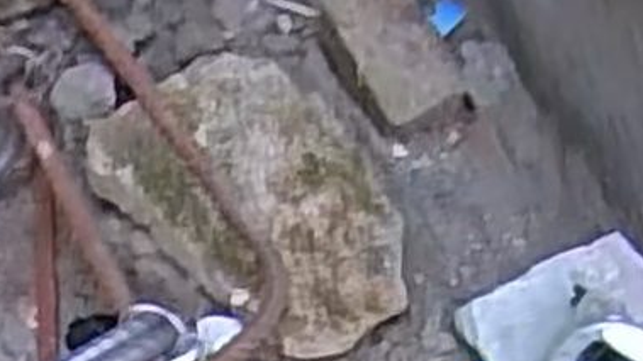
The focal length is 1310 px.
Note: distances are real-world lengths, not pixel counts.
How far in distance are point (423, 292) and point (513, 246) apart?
0.050 metres

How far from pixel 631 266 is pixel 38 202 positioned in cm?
30.6

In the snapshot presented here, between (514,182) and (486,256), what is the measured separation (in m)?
0.043

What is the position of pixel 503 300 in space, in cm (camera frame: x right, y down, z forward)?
(8.4, 5.6, 60.7)

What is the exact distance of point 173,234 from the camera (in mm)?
631

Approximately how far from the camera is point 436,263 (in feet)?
2.130

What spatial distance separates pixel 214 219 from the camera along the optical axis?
24.54 inches

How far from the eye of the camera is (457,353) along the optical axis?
0.626 metres

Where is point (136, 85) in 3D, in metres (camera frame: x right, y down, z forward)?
(-0.095, -0.049, 0.675)

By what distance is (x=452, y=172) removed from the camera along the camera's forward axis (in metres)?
0.674

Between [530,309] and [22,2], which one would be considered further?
[22,2]

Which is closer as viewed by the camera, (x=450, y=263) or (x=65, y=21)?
(x=450, y=263)

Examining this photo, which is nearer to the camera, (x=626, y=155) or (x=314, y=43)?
(x=626, y=155)

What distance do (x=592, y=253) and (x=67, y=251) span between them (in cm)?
26.3

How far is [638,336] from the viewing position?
54.4 centimetres

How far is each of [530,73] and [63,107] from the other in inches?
9.88

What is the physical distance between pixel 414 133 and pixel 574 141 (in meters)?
0.081

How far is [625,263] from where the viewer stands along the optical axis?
23.88 inches

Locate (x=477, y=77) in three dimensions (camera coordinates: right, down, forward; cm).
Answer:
(8.1, -5.4, 68.5)

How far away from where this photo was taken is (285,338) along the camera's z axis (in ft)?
1.936

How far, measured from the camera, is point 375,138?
26.51 inches
